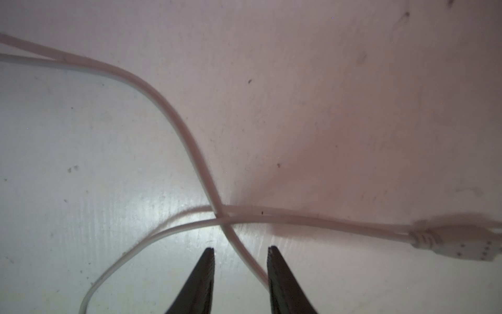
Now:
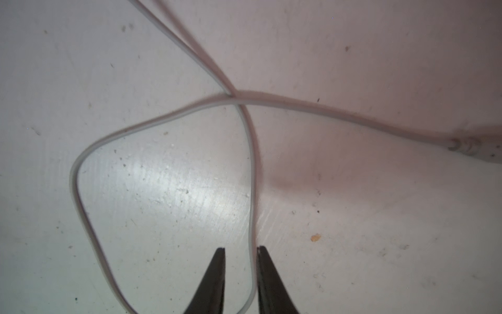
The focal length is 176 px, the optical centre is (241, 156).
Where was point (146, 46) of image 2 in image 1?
[91, 181]
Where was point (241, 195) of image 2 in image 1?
hidden
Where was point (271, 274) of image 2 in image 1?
on the gripper
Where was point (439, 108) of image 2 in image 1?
[390, 207]
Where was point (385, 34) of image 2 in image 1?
[313, 148]
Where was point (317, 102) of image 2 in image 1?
[262, 213]
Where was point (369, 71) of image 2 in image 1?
[307, 180]
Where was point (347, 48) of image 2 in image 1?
[279, 163]
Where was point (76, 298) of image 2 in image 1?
out of view
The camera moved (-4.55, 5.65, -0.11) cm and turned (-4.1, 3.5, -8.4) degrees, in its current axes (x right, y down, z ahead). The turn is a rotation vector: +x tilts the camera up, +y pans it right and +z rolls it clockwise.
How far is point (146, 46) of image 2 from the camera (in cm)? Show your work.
In image 1: (91, 181)
Lens distortion: small, but non-square pixels can throw off triangulation
Estimated depth ≈ 11.0 cm
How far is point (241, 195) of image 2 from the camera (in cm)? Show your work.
In image 1: hidden, so can't triangulate
Estimated depth ≈ 13.1 cm
